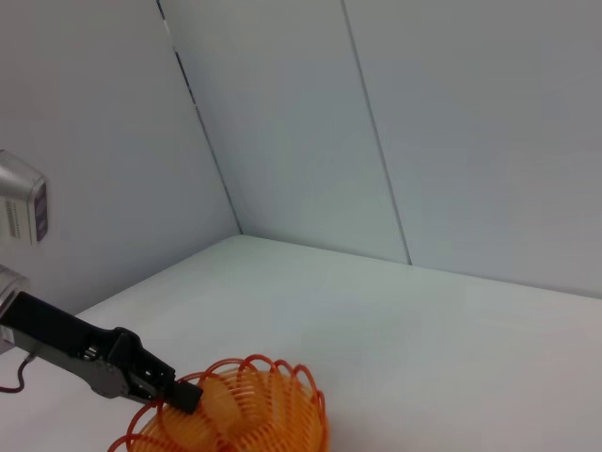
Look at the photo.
depth to the spot at pixel column 482, row 331	0.456 metres
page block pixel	No page block in view
distance from camera to the basket at column 245, row 419	0.410 metres
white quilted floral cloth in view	No
direct distance the spot at pixel column 289, row 406–the spot at pixel column 358, row 19	0.326 metres
